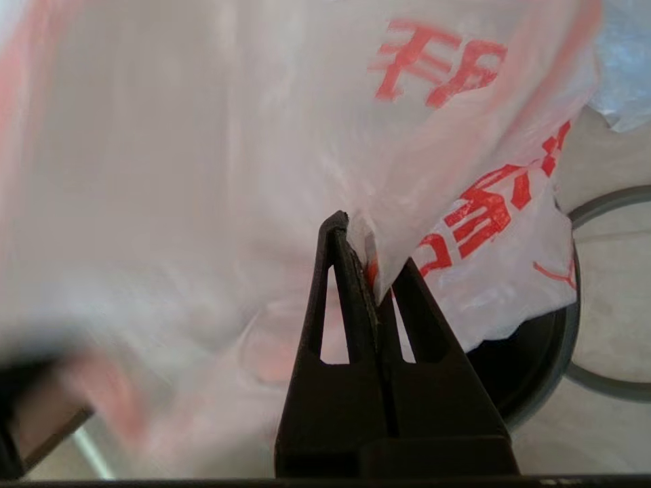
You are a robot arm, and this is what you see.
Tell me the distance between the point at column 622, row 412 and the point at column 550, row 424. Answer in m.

0.084 m

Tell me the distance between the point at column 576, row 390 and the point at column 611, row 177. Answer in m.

0.257 m

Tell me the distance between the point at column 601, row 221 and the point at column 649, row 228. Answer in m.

0.048 m

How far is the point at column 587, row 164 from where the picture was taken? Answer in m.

0.447 m

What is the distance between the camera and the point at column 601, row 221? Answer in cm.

46.8 cm

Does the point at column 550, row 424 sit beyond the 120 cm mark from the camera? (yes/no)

no

